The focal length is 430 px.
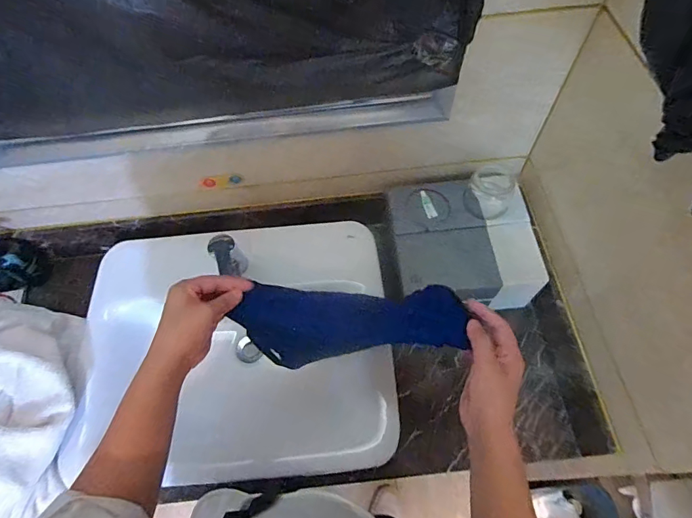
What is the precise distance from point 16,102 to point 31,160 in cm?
9.0

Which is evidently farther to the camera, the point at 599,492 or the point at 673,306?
the point at 599,492

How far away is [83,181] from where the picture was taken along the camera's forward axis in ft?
2.495

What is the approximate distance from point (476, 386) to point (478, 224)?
41.0 centimetres

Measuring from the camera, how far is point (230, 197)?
83.9 cm

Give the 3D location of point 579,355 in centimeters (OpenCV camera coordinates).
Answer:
(40.5, 16.7, 74.9)

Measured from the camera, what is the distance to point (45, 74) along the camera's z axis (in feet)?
2.017

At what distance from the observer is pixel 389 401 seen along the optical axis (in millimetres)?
706

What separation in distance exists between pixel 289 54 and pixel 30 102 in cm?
43.4

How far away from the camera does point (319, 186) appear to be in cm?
87.5

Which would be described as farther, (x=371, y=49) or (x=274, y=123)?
(x=274, y=123)

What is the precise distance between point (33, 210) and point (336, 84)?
62.8 cm

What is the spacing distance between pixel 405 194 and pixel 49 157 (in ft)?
2.015

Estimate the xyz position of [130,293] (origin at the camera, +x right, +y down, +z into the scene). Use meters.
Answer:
(-0.402, 0.065, 0.797)

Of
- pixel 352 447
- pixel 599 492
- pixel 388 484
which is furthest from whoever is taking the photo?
pixel 388 484

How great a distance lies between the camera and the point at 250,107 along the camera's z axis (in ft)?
1.991

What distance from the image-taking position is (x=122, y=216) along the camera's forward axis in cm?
84.3

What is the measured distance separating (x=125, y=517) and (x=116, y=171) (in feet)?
1.902

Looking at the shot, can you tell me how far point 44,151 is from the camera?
67.5cm

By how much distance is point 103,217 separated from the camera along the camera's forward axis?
2.756ft

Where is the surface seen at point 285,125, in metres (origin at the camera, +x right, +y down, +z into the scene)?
(-0.093, -0.206, 0.654)

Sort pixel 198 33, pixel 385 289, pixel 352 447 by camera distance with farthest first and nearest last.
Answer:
pixel 385 289
pixel 352 447
pixel 198 33

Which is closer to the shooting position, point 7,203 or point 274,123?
point 274,123
